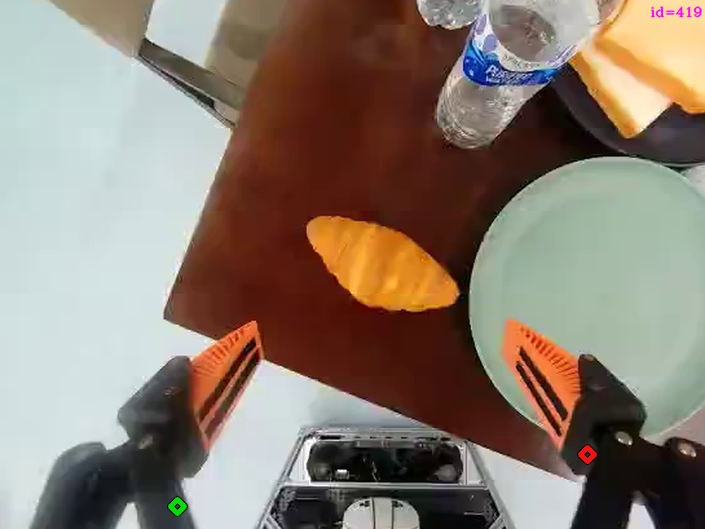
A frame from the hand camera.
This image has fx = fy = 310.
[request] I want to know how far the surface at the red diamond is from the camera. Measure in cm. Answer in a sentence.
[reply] The surface at the red diamond is at a depth of 10.3cm.
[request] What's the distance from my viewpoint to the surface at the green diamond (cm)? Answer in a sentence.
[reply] The camera sees the surface at the green diamond at a depth of 9.2cm.
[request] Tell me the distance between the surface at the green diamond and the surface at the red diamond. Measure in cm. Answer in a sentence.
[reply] The 3D distance between the surface at the green diamond and the surface at the red diamond comes to 13.5cm.
